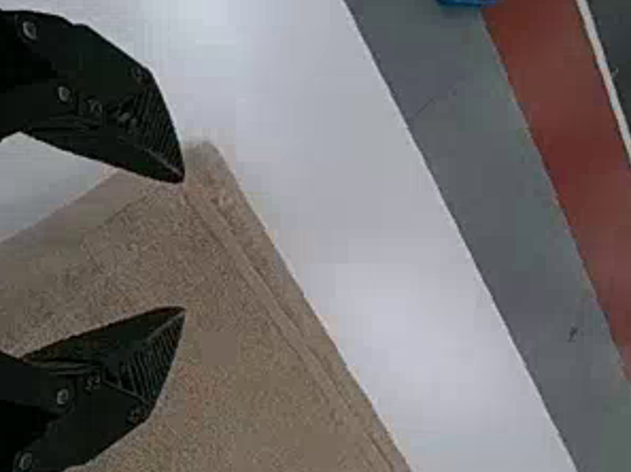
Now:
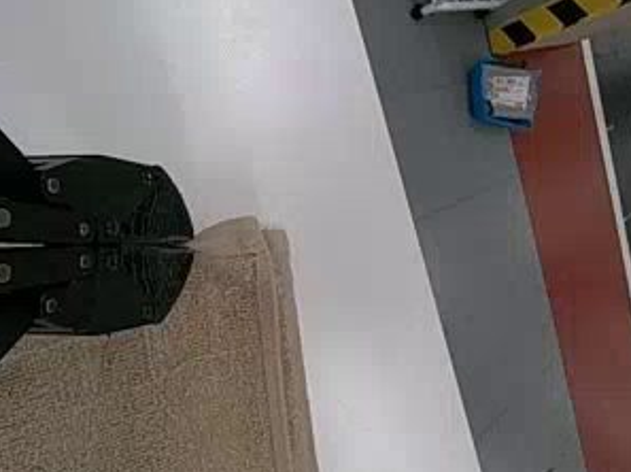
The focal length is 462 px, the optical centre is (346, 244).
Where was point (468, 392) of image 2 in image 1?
[484, 274]
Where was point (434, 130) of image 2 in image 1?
[402, 23]
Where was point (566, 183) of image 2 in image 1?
[546, 49]
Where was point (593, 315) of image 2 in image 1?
[593, 177]
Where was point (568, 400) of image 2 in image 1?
[580, 263]
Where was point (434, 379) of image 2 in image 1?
[446, 242]
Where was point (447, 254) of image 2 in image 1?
[439, 147]
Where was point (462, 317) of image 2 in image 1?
[466, 206]
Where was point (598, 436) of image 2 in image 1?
[613, 290]
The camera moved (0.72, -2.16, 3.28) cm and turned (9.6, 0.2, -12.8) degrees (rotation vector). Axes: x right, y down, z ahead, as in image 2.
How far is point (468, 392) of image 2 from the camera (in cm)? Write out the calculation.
Match in image 1: (484, 274)
Lens distortion: small
Without the rotation = (484, 274) rotated by (-9.6, -0.2, 12.8) degrees = (467, 384)
Disparity in y = 384 - 392 = -8 px, too small to triangulate
Depth ≈ 166.0 cm
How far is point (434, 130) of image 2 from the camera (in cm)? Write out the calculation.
Match in image 1: (402, 23)
Lens distortion: small
Without the rotation = (402, 23) rotated by (-9.6, -0.2, 12.8) degrees = (434, 128)
Disparity in y = 128 - 130 = -2 px, too small to triangulate
Depth ≈ 160.7 cm
